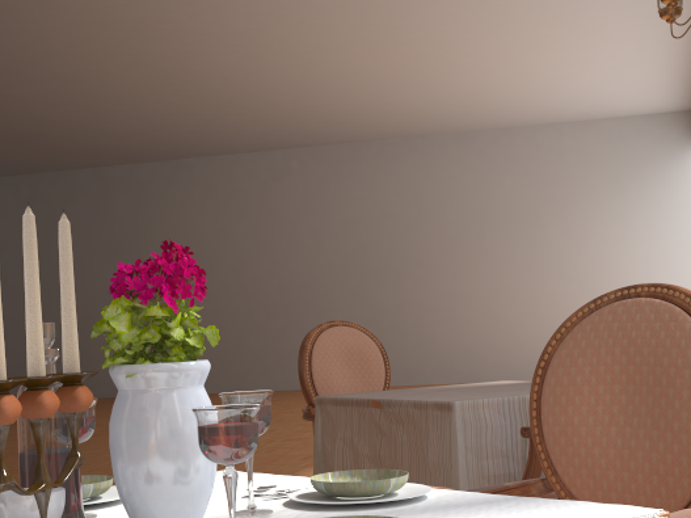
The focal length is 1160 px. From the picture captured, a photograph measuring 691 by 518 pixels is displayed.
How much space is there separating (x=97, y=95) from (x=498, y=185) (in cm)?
686

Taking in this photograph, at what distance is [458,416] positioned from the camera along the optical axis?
312 centimetres

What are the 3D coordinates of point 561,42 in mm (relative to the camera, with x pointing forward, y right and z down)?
(13152, 2412, -2407)

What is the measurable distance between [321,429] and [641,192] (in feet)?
49.3

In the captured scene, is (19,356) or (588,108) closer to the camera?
(588,108)

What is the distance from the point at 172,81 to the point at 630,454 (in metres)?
12.7

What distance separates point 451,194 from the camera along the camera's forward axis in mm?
18693

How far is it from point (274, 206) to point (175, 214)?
178cm

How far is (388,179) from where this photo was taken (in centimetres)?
1896

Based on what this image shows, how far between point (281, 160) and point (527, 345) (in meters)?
5.07

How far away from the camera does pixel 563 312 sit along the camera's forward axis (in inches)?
715

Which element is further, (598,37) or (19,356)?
(19,356)

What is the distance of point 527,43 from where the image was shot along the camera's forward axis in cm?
1312

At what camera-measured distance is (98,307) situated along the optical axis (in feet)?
66.0

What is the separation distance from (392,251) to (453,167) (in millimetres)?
1651

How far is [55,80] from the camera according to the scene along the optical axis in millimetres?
13601

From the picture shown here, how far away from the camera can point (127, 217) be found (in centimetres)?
2006

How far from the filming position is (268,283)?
1937 cm

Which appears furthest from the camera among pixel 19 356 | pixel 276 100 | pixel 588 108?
pixel 19 356

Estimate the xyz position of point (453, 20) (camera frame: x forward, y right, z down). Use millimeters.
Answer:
(11952, 1089, -2414)

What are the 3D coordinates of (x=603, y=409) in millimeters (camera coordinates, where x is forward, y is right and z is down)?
(1841, 410, 240)

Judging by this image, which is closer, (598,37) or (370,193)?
(598,37)

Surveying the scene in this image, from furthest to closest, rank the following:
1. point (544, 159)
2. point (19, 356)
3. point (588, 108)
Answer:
1. point (19, 356)
2. point (544, 159)
3. point (588, 108)
